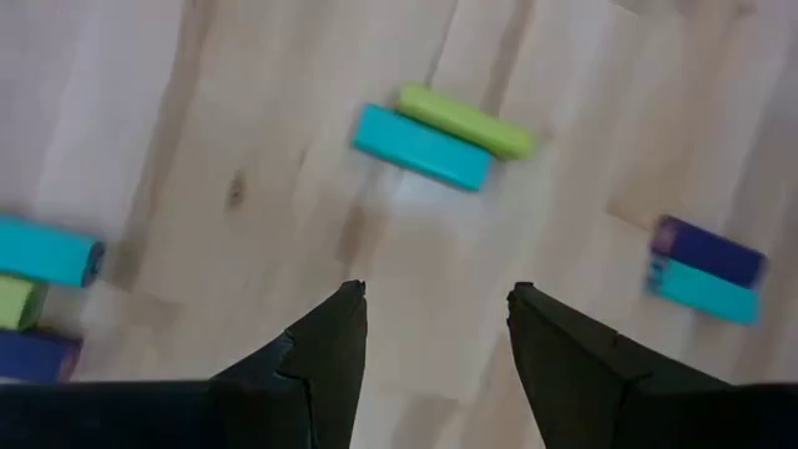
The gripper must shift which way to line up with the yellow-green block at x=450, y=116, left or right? Right.
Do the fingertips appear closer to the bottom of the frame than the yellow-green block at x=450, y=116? Yes.
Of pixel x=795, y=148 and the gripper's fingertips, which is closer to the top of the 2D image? Pixel x=795, y=148.
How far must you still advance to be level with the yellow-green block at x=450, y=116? 124 mm.
